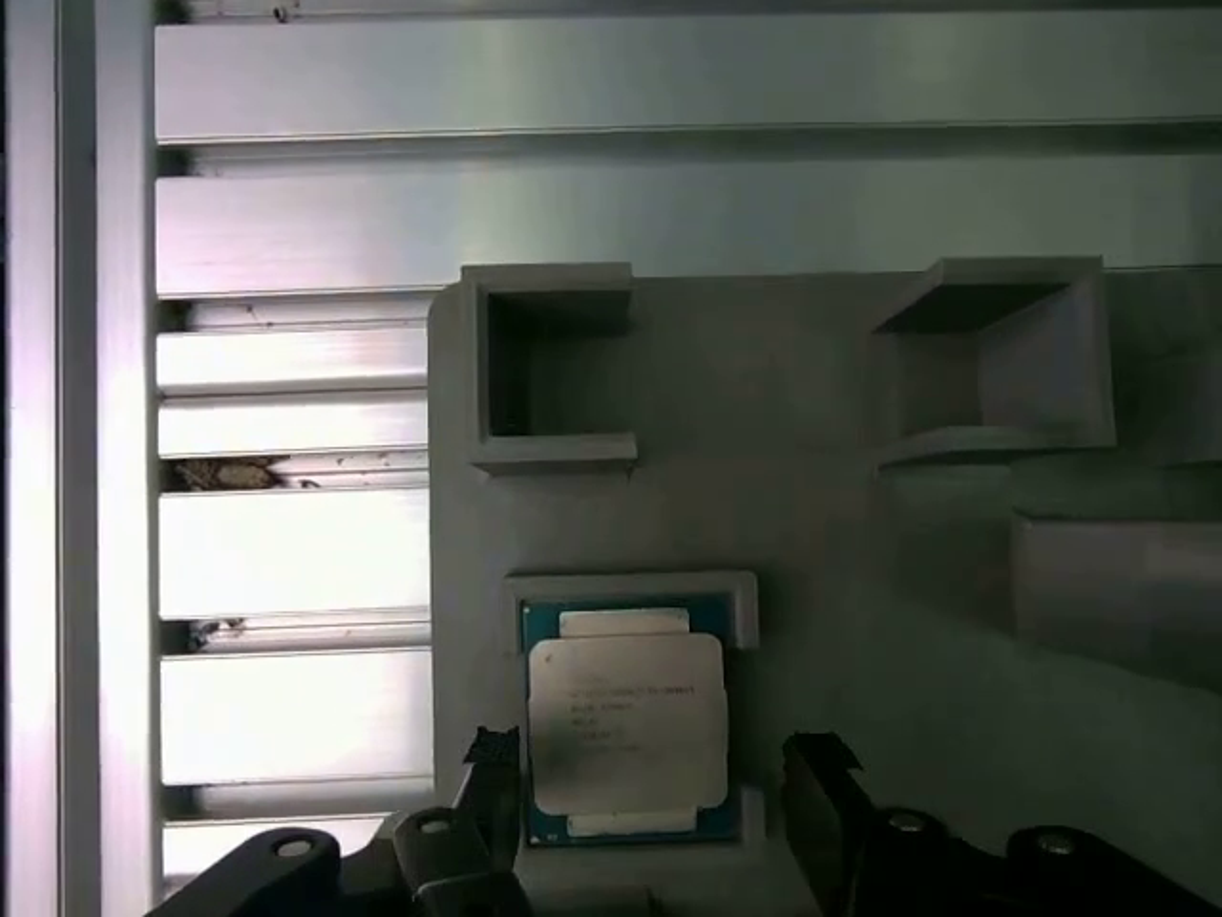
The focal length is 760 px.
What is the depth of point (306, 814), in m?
0.184
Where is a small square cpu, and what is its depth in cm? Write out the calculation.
Location: (621, 650)
Endpoints: (632, 576), (639, 844)
Size in the image = sqrt((639 - 632)^2 + (844 - 576)^2) = 268 px
True size: about 5.9 cm
Depth = focal length * true size / size in the image = 760 * 5.9 / 268 = 16.7 cm
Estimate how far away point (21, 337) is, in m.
0.185
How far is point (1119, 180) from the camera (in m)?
0.195
